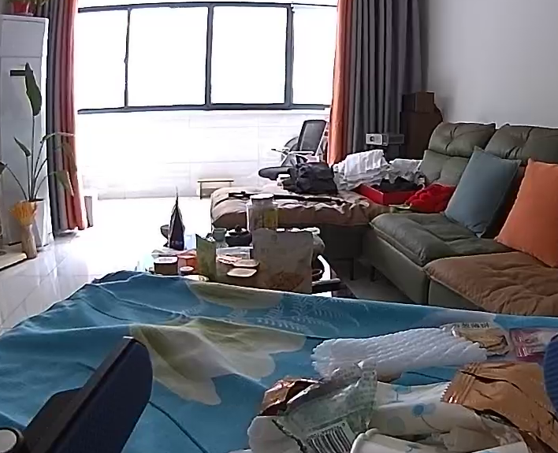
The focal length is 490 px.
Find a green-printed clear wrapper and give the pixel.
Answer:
[335,418]

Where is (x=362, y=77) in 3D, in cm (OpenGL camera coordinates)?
(68.4, 124.4, -386.3)

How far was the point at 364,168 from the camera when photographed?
320.0cm

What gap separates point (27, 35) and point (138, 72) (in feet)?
6.572

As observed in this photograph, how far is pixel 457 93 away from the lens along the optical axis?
132.54 inches

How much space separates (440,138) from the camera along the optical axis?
311.3 cm

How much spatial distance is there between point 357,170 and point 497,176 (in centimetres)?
121.1

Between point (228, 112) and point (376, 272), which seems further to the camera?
point (228, 112)

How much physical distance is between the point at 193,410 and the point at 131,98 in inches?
207.90

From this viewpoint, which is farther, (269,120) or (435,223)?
(269,120)

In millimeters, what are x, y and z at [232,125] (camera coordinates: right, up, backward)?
(-527, 1116, -5317)

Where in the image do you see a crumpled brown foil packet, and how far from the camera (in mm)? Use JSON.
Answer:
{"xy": [516, 406], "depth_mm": 207}

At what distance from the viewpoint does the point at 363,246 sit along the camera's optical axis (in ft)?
8.630

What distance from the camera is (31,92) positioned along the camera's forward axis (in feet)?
10.256

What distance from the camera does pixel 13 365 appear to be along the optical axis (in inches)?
14.47

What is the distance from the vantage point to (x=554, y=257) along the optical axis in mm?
1658

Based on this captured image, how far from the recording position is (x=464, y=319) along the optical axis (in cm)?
45.2

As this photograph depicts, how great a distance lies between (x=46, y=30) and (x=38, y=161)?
102.1 cm

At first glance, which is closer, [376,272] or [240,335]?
[240,335]
